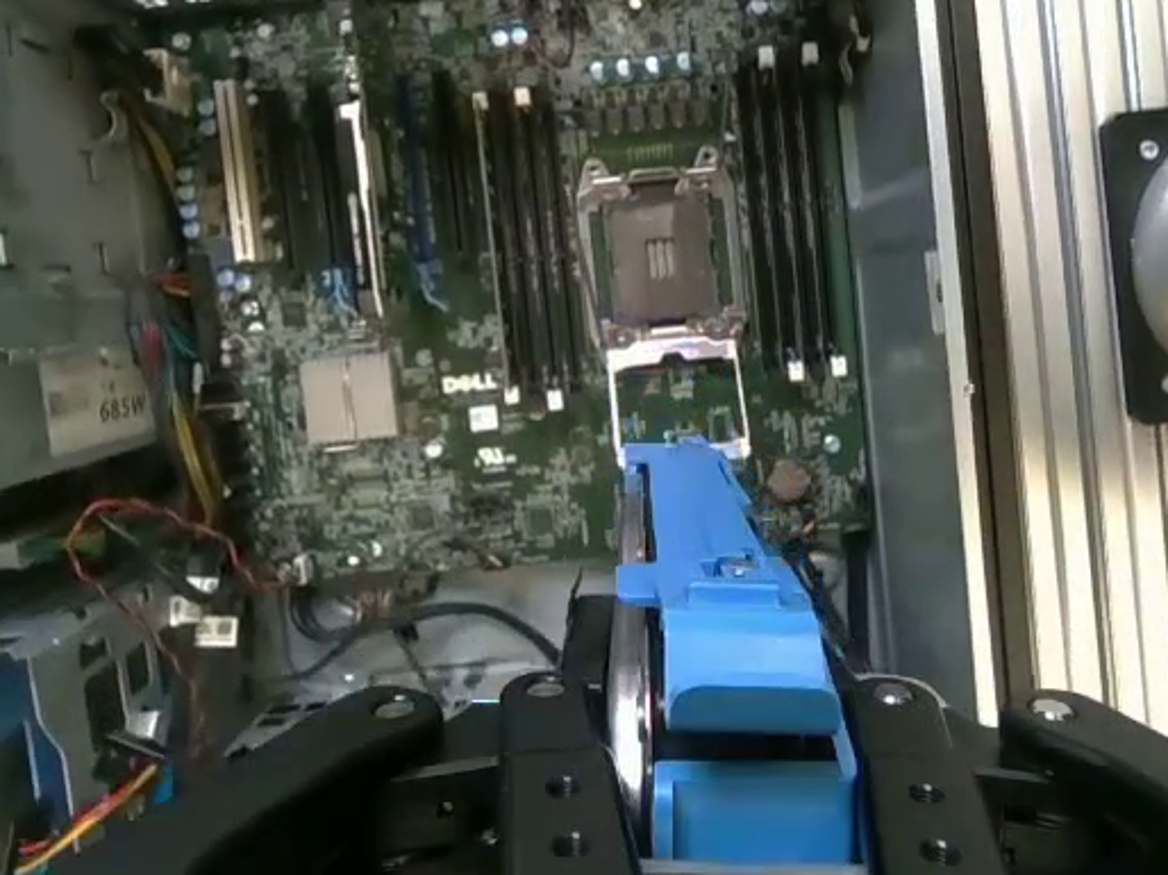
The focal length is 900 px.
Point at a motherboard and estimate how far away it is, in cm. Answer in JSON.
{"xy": [514, 217], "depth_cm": 43.7}
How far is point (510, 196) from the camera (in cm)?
43.6
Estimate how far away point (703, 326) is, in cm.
43.7
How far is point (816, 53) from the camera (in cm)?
42.5
